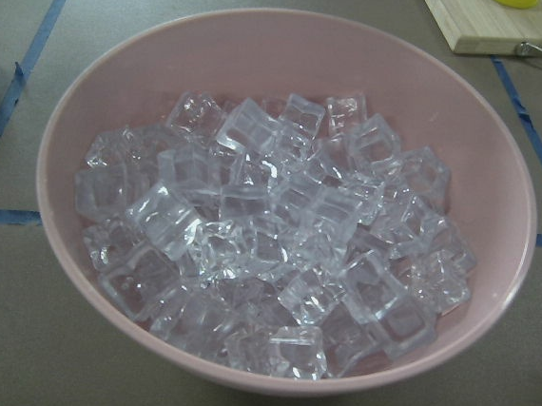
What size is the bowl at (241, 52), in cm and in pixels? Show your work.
True size ≈ 19.6 cm
Edges: (38, 202), (534, 202)
Size in pixels = 534 − 38 = 496 px
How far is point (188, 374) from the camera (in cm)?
22.0
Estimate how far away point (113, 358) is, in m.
0.22
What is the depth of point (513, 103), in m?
0.38
